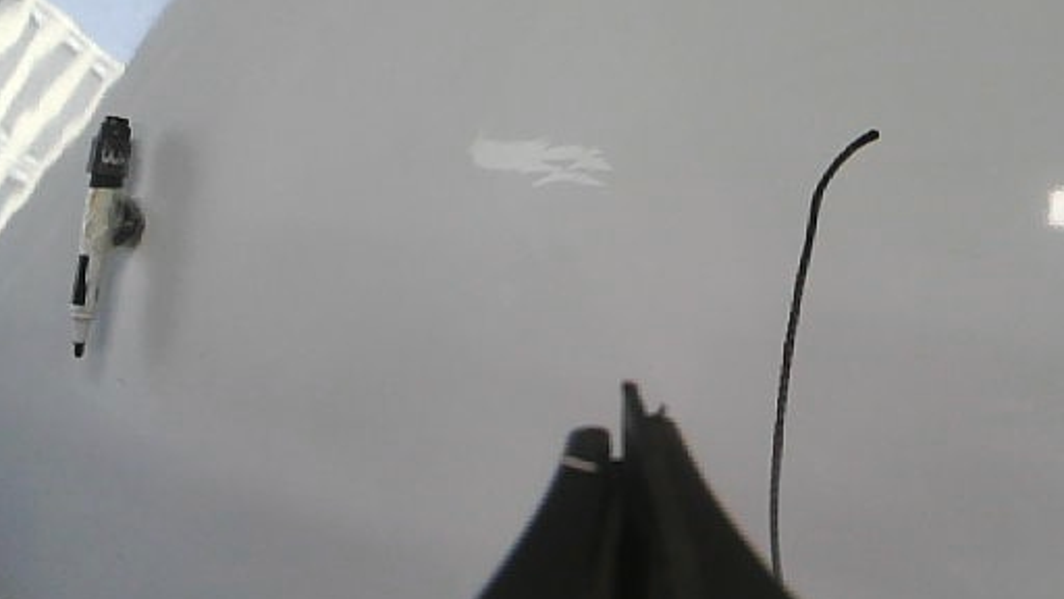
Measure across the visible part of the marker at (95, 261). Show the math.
Actual span ≈ 13.7 cm
Endpoints: (84, 351), (114, 118)
Span in pixels = √((114 - 84)² + (351 - 118)²) = 235 px
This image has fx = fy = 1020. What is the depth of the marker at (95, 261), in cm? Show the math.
Distance from the camera = focal length × actual span / span in pixels = 1020 × 13.7 / 235 = 59.5 cm
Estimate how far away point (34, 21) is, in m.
0.66
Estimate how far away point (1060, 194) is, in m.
0.39
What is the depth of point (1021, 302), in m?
0.39
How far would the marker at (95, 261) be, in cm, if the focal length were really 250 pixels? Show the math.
Distance from the camera = focal length × actual span / span in pixels = 250 × 13.7 / 235 = 14.6 cm
